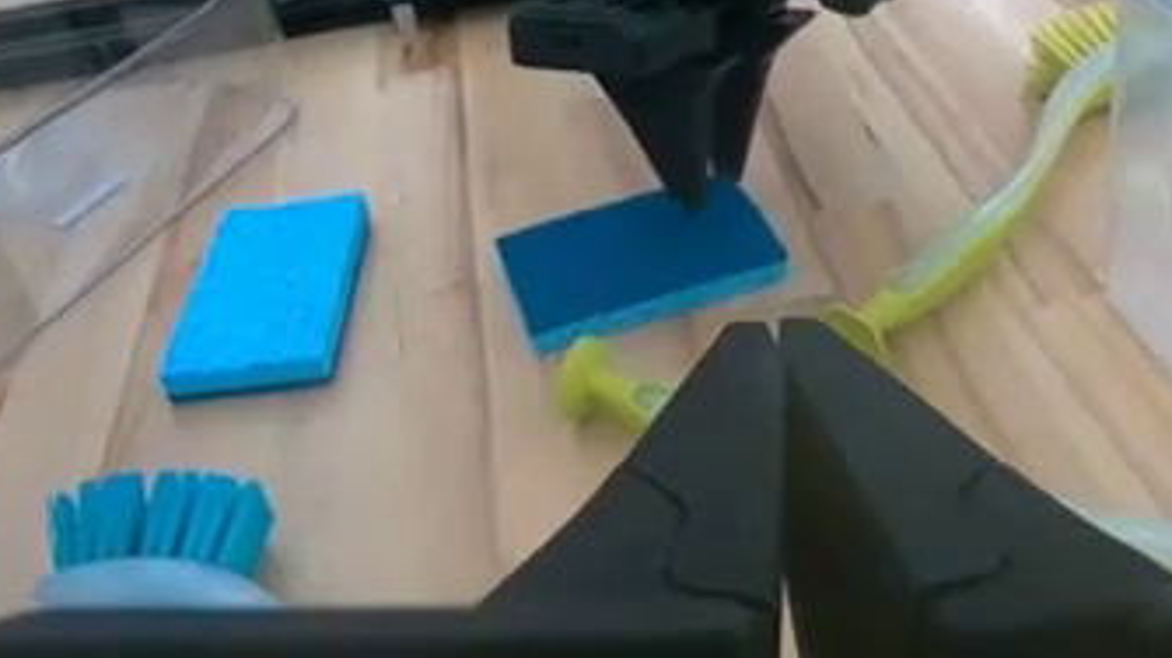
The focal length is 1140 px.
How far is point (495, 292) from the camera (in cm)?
45.5
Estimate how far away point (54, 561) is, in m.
0.33
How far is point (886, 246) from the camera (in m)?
0.46
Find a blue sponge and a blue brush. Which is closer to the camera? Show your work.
Blue sponge: at (634, 260), depth ≈ 44.8 cm
Blue brush: at (162, 547), depth ≈ 33.2 cm
Depths: 33.2 < 44.8
Closer: blue brush
